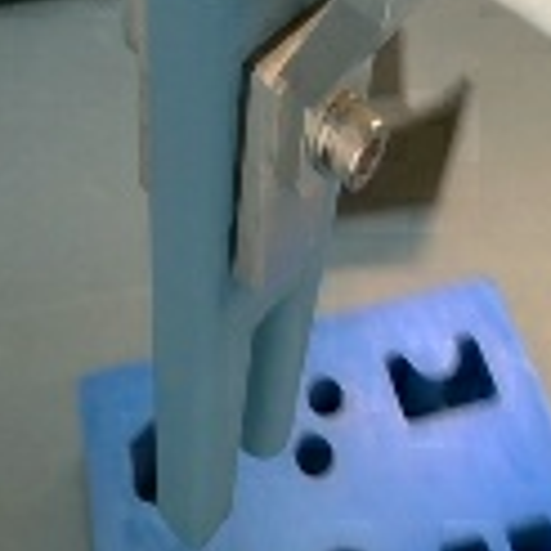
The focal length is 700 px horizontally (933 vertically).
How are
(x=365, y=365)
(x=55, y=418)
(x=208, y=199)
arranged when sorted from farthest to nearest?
(x=55, y=418)
(x=365, y=365)
(x=208, y=199)

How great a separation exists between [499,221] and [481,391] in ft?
0.464

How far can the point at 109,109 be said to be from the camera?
1.731 feet

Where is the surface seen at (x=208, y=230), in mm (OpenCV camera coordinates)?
(-14, -7, 141)

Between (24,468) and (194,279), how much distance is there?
27.3 cm

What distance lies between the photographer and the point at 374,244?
0.480 metres

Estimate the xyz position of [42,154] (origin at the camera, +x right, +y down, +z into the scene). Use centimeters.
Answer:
(-17.0, -6.7, 50.1)

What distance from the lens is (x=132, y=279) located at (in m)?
0.451

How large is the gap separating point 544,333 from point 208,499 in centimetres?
31.6

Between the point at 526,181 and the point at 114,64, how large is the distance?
311 millimetres

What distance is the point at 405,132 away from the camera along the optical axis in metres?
0.454

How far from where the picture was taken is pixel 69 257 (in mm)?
456

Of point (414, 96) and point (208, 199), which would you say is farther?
point (414, 96)

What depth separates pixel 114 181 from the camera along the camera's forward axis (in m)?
0.492

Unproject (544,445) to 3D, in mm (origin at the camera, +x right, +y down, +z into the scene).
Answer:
(129, 62, 355)

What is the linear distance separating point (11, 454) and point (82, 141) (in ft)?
0.649

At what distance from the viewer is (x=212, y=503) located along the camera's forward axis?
198 millimetres

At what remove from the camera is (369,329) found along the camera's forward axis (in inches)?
15.02

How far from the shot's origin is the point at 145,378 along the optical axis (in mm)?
356

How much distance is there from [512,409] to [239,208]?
10.33 inches

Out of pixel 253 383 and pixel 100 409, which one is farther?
pixel 100 409

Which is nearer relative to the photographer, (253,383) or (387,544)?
(253,383)

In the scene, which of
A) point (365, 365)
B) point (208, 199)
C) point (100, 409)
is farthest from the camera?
point (365, 365)
